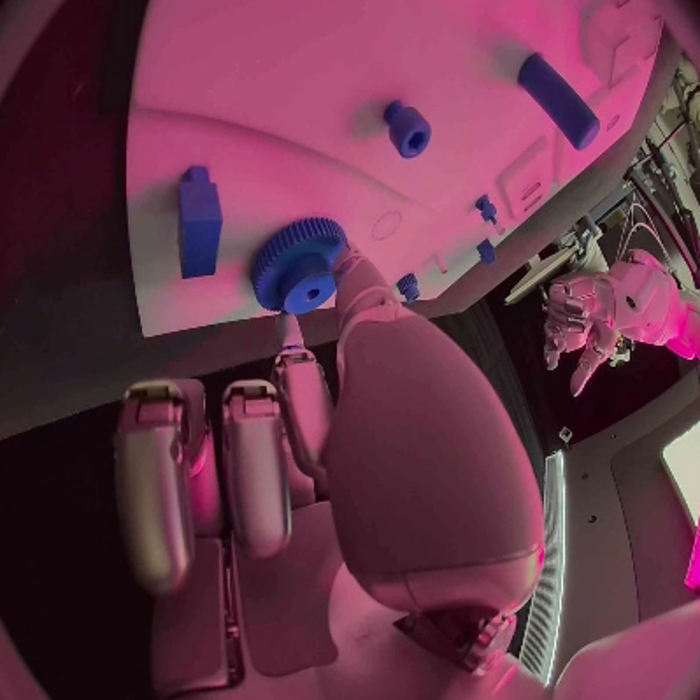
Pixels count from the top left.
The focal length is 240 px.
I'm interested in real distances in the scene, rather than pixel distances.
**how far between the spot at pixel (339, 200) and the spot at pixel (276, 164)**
Approximately 4.2cm.

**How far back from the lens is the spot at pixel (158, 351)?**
Its depth is about 13.4cm.

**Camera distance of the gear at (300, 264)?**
Around 12.1cm.

